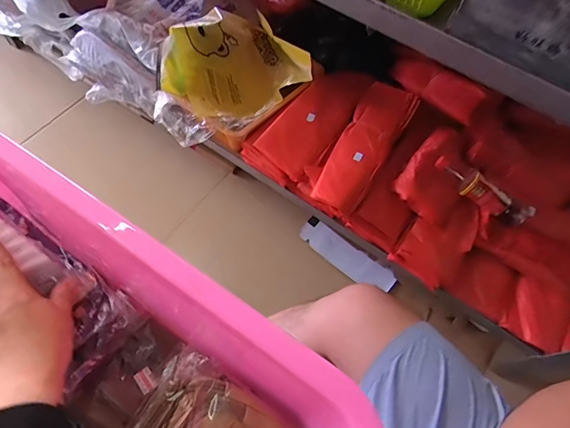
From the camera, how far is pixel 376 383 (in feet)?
1.618

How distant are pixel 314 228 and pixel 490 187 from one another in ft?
1.567

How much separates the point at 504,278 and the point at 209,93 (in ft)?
2.691

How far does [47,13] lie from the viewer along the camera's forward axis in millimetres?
1132

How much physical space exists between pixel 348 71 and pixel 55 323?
1013 mm

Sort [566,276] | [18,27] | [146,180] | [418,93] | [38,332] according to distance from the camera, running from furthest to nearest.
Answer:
[146,180] > [18,27] > [418,93] > [566,276] > [38,332]

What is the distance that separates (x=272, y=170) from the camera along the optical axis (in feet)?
3.155

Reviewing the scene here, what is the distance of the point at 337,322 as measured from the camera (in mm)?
558

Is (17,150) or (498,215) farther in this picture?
(498,215)

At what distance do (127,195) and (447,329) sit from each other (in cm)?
120.5

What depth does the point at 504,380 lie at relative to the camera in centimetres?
105.1

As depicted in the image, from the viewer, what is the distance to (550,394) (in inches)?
12.78

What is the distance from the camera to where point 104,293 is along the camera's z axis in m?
0.404

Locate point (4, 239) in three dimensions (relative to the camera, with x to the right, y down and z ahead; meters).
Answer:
(-0.271, 0.024, 0.375)

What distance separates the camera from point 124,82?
103.9 centimetres

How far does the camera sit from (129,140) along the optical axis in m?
1.392

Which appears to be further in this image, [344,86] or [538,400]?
[344,86]

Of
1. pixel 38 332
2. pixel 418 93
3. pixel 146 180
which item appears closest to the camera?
pixel 38 332

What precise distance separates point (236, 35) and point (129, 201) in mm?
796

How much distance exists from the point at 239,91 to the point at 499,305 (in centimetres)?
80.6

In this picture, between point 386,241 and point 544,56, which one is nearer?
point 544,56

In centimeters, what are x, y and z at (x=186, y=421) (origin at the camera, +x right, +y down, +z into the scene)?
(-8.6, 18.1, 33.9)

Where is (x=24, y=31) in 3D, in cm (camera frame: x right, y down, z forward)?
(-81.6, -57.1, 122.1)
